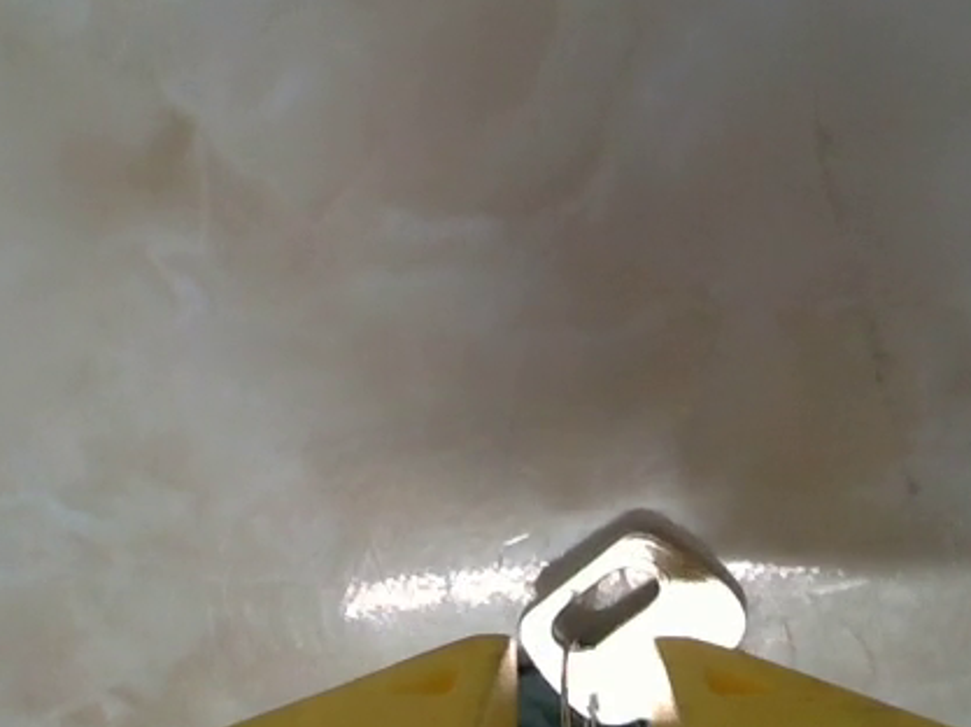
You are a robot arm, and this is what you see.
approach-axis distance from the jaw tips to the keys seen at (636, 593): 1.6 centimetres
